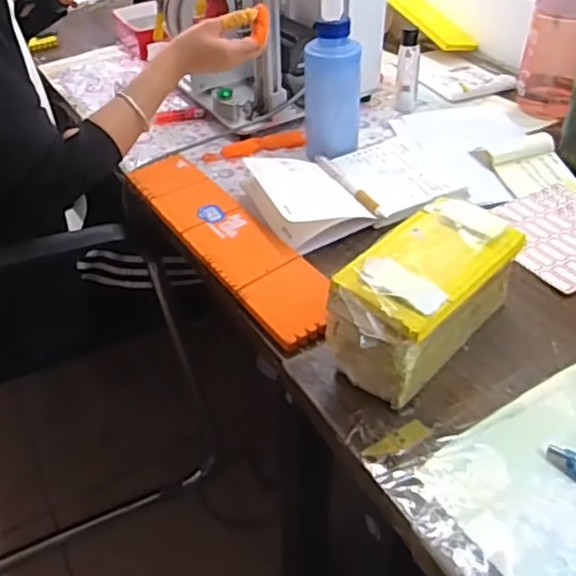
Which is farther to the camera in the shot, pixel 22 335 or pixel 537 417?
pixel 22 335

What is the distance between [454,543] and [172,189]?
1.513 feet

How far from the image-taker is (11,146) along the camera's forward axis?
65.9cm

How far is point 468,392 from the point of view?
533mm

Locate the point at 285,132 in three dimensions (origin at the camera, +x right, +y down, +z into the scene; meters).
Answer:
(-0.005, -0.211, 0.827)

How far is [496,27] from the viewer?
0.93m

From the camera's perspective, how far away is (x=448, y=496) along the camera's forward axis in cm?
46.9

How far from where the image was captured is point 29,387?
50.87 inches

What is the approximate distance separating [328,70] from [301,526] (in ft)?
1.99

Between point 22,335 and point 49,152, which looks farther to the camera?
point 22,335

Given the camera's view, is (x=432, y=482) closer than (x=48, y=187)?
Yes

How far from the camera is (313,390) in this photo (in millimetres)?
525

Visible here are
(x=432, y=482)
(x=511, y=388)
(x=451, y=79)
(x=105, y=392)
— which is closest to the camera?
(x=432, y=482)

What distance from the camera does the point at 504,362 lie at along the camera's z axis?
0.55 metres

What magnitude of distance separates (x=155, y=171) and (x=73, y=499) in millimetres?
702

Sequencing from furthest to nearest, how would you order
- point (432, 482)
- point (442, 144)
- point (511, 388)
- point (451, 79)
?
point (451, 79) > point (442, 144) > point (511, 388) > point (432, 482)

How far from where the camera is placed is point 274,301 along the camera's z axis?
60.0cm

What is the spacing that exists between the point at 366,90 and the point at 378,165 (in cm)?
18.4

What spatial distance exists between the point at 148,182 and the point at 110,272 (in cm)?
17.8

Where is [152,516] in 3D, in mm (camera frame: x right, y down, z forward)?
(-242, 381, 1142)

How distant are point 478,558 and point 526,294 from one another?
249mm

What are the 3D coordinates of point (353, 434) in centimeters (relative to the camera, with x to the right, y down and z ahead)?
(4.4, 10.2, 49.9)

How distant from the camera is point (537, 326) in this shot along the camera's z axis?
1.896ft
